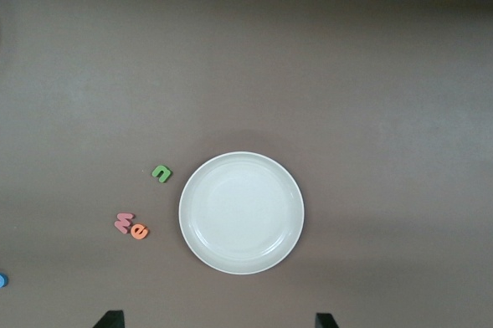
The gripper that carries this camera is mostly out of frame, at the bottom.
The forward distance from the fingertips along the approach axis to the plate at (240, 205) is 36.9cm.
